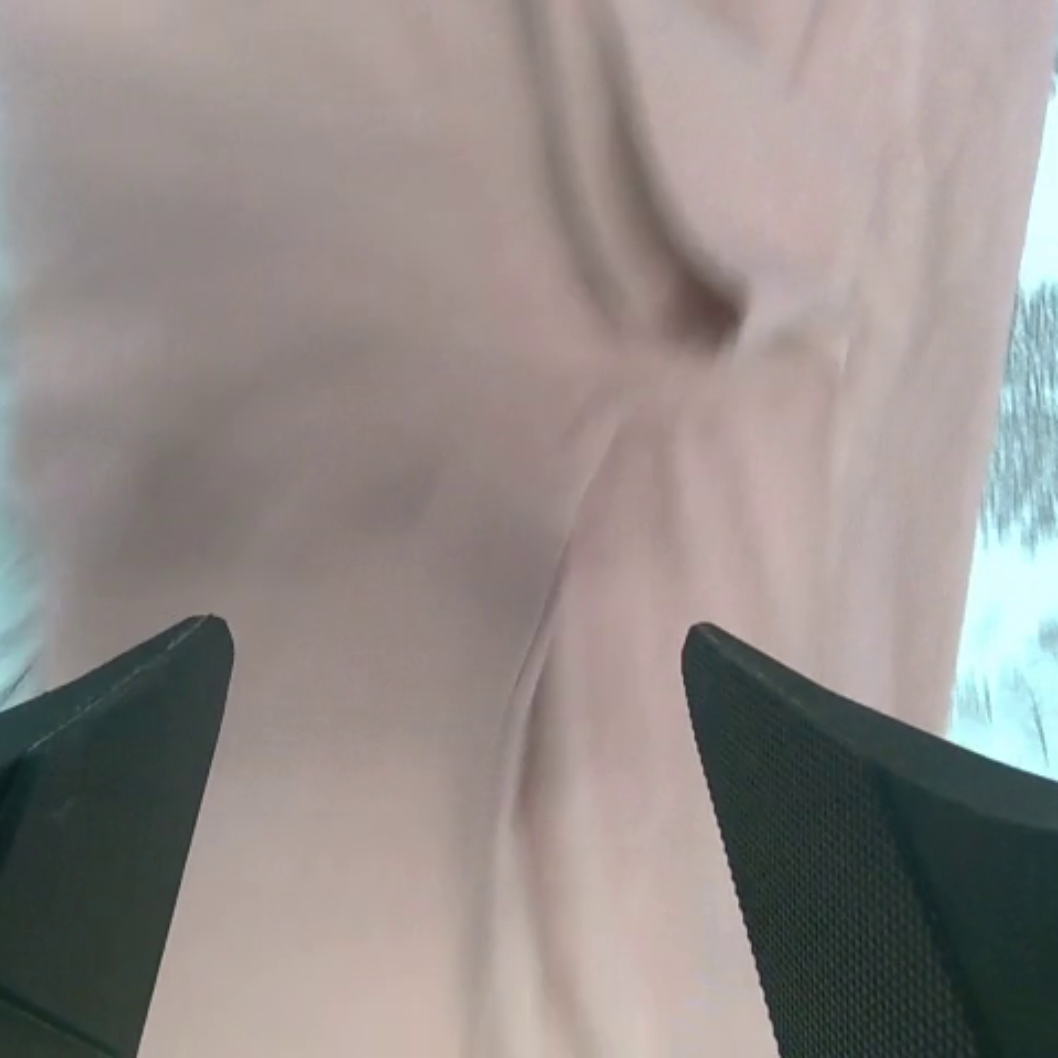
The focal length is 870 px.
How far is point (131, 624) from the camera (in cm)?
19.5
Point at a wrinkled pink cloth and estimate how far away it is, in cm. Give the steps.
Pixel: (477, 347)
Edge pixels: (34, 529), (973, 529)
Span in the image = 973 − 34 = 939 px
Physical span ≈ 21.6 cm
Depth = focal length × physical span ÷ span in the image = 870 × 21.6 ÷ 939 = 20.0 cm
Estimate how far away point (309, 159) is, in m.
0.172
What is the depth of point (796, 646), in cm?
21.0
